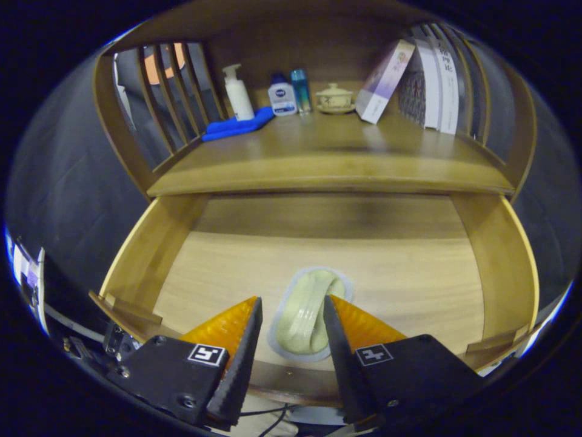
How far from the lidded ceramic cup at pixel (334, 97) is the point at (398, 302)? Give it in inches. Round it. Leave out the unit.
17
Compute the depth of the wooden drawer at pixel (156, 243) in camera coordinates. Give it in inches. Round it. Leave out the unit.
10
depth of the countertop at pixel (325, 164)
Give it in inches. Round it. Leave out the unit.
8
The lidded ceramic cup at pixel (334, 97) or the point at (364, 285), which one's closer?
point at (364, 285)
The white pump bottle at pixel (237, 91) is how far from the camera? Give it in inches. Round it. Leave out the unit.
13
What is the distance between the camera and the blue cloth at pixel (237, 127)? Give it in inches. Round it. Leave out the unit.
14
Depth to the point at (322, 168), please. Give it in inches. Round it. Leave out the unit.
8
